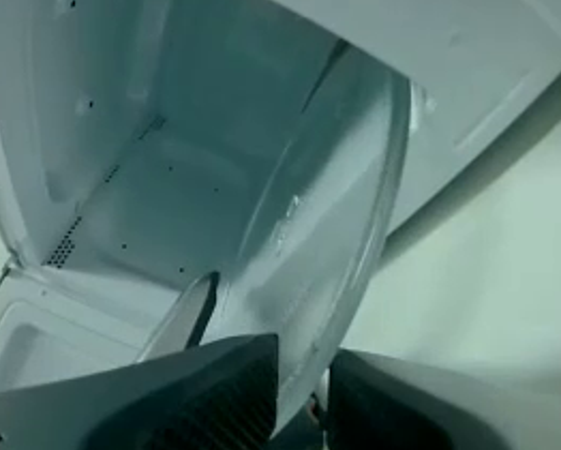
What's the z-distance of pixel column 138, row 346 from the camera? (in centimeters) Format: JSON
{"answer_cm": 28.4}
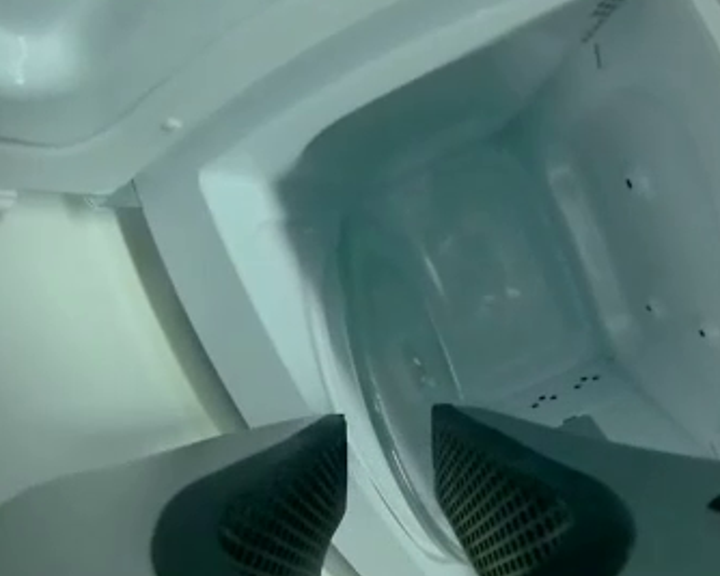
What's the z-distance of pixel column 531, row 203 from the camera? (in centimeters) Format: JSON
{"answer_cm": 30.3}
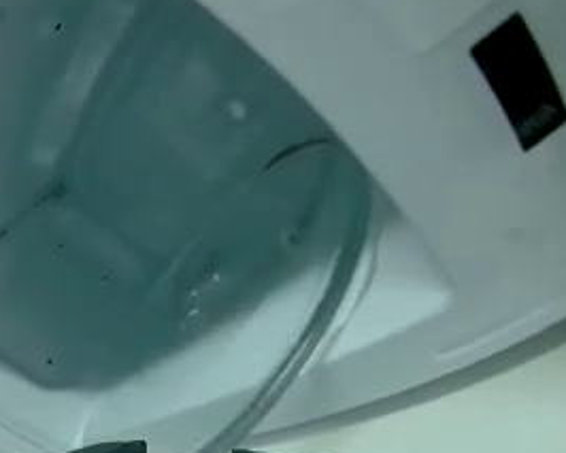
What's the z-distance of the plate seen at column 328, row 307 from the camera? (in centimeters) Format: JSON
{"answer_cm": 11.4}
